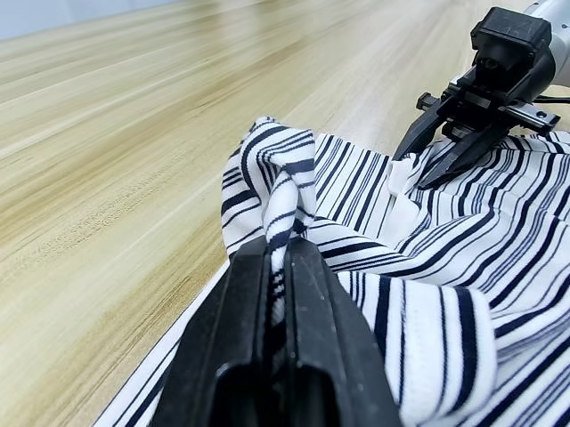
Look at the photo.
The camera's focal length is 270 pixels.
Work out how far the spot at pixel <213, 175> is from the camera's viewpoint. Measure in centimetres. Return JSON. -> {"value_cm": 22}
